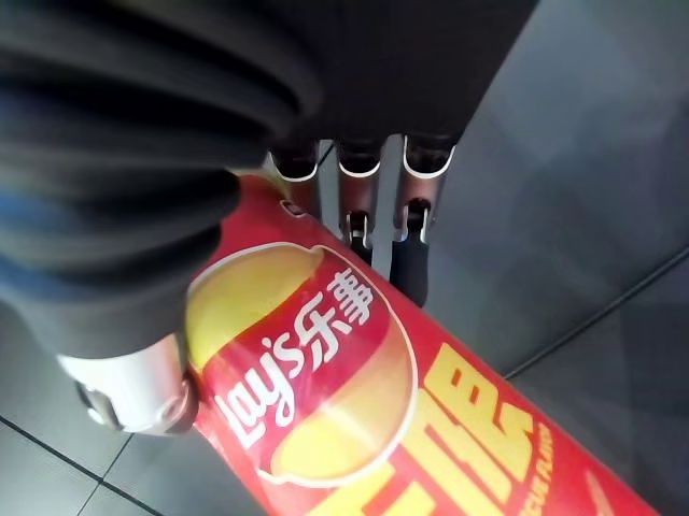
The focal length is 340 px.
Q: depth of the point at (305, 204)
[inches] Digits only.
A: 5.2
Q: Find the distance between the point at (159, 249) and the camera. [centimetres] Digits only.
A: 5.8
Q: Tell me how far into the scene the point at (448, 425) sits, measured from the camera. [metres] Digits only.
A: 0.082
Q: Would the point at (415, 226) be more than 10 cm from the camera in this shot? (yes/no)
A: yes
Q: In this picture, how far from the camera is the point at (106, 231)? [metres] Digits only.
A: 0.049
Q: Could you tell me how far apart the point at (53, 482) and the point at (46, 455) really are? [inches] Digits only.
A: 1.9
